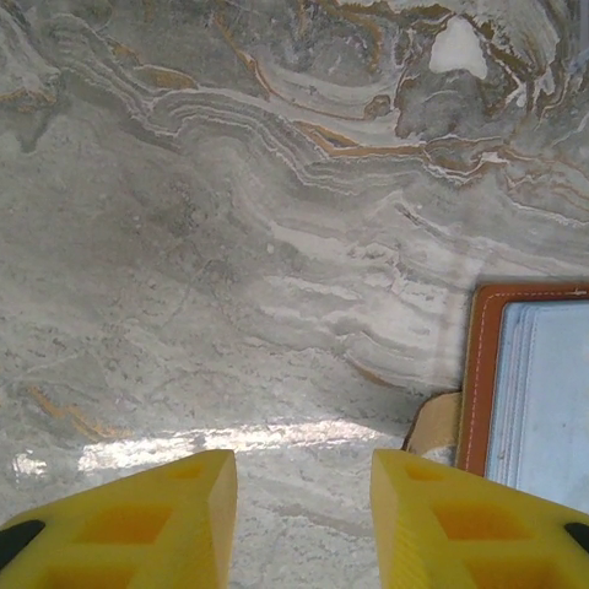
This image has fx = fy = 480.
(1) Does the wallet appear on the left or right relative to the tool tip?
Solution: right
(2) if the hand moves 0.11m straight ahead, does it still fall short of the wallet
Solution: No
